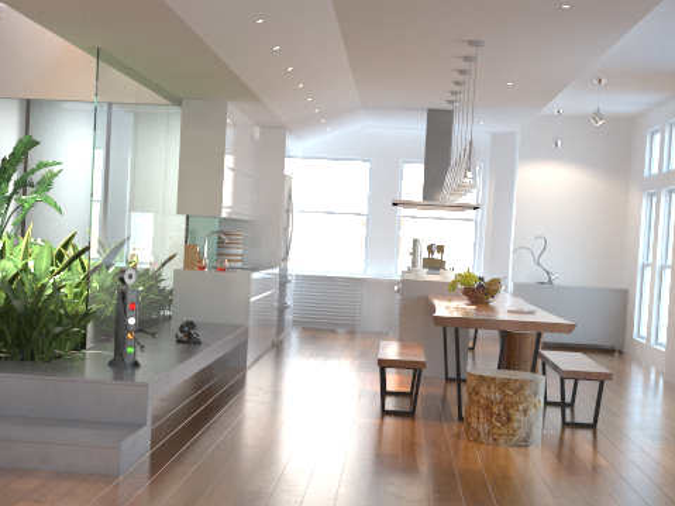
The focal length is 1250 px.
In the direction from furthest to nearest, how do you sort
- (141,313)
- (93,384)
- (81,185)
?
1. (81,185)
2. (141,313)
3. (93,384)

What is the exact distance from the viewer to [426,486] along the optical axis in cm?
595

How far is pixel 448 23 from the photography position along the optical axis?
7.88m

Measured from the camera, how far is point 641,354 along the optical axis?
1359 cm

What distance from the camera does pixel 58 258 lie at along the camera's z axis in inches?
394

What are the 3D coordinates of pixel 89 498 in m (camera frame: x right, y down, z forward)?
(-1.06, 1.05, 5.25)

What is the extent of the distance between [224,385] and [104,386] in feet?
10.0

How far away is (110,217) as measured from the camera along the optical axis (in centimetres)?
828

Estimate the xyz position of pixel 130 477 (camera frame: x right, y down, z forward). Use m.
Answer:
(-0.97, 1.04, 5.75)

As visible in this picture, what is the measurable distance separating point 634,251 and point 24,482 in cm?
1014

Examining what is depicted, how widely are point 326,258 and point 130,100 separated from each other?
7.33m

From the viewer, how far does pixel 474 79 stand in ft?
34.5

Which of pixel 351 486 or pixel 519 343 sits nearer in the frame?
pixel 351 486

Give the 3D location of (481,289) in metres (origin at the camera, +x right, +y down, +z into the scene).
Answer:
(1.10, 0.28, 9.68)

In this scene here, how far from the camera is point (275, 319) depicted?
514 inches

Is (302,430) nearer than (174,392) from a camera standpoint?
Yes

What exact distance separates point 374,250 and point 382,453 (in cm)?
896

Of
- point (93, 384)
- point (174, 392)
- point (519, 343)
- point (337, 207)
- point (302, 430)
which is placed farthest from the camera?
point (337, 207)

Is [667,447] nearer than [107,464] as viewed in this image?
No

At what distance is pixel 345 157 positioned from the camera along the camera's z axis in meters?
15.7

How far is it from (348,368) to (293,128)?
327 centimetres

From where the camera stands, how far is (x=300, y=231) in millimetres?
15850

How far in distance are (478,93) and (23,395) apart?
6285 millimetres
